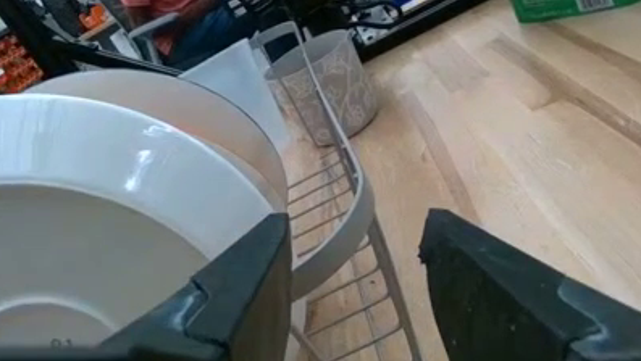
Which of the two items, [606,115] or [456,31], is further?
[456,31]

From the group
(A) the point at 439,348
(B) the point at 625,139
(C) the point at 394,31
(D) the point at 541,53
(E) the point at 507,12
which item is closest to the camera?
(A) the point at 439,348

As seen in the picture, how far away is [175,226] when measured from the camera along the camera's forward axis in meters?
0.150

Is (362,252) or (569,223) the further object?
(362,252)

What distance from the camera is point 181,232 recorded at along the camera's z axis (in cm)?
15.0

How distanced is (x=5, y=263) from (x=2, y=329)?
0.023m

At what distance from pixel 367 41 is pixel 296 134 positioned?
232mm

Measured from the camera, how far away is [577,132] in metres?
0.379

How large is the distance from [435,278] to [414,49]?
618 millimetres

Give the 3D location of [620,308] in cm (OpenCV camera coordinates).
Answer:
(3.7, 1.6, 6.6)

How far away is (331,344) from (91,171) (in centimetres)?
21.7

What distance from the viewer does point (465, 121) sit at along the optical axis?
0.465 metres

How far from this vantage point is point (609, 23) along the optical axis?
488 mm

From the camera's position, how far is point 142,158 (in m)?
0.153

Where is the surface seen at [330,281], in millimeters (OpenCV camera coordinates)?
(6, 71, 375)

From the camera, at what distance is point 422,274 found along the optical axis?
13.28 inches

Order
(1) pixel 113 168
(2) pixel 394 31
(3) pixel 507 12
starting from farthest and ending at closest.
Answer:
(2) pixel 394 31
(3) pixel 507 12
(1) pixel 113 168

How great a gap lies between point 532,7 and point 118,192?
542 mm

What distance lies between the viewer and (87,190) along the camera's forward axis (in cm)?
14.6

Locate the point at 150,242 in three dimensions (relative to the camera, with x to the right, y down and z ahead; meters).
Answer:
(-0.051, 0.018, 0.157)

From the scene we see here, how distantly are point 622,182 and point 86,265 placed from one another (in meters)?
0.300

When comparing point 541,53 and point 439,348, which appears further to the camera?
point 541,53

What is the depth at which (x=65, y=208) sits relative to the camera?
15.1cm
